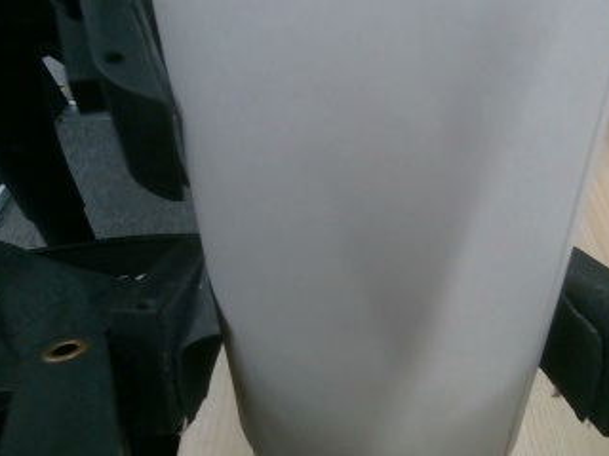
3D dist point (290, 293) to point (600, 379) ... 5.5 centimeters
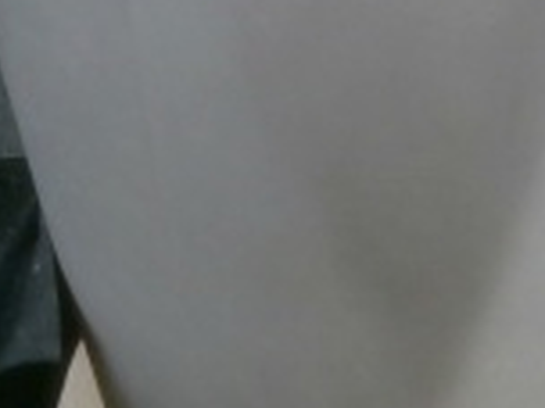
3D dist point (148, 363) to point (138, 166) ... 2.2 centimeters
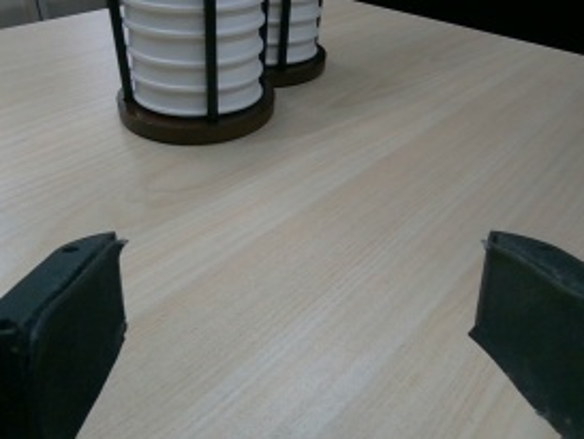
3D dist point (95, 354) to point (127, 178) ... 18.3 centimeters
